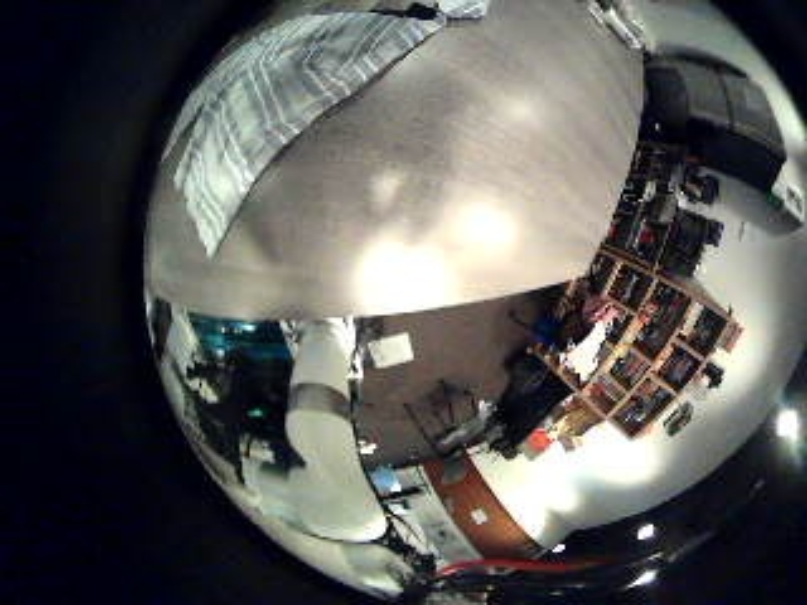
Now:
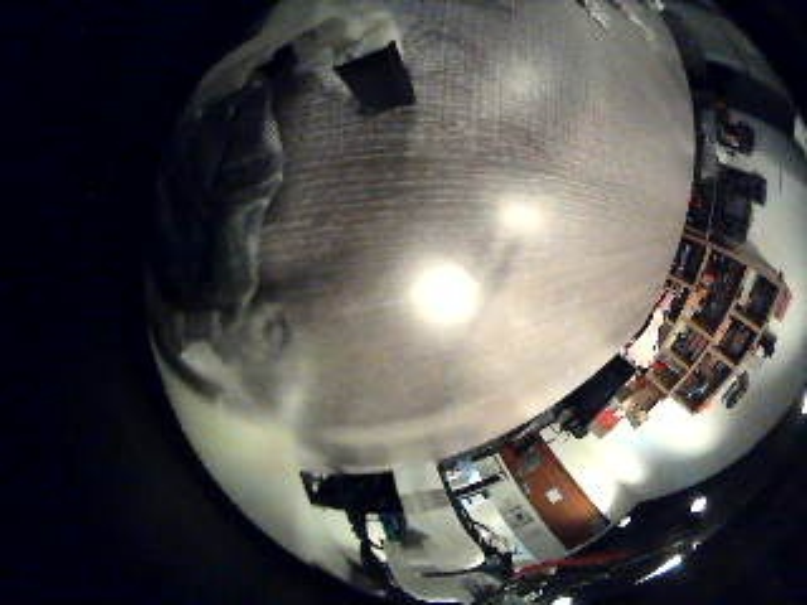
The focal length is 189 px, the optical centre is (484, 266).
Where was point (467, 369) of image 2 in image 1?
[453, 126]
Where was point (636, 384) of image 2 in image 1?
[571, 406]
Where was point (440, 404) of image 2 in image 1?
[419, 151]
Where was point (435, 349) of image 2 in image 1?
[446, 95]
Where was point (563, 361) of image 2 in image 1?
[512, 202]
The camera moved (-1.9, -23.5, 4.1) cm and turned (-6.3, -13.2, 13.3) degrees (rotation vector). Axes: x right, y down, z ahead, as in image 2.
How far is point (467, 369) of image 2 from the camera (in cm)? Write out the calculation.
Same point in image 1: (453, 126)
Lens distortion: too large to triangulate
Depth by eye ≈ 12.3 cm
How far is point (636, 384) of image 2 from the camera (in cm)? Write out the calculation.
Same point in image 1: (571, 406)
Lens distortion: too large to triangulate
Depth by eye ≈ 152.9 cm
